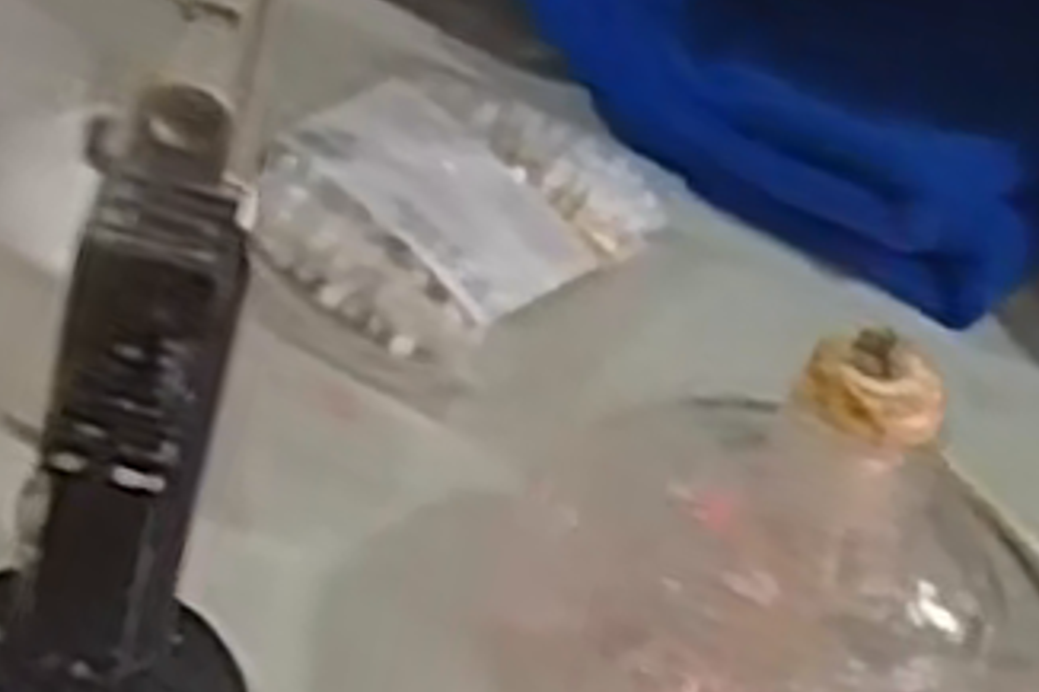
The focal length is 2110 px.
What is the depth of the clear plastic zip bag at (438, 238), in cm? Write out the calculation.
Edge pixels: (308, 307), (599, 133)
Physical span ≈ 7.4 cm
Span in the image = √((599 - 308)² + (307 - 133)²) = 339 px
Depth = focal length × physical span / span in the image = 2110 × 7.4 / 339 = 46.1 cm
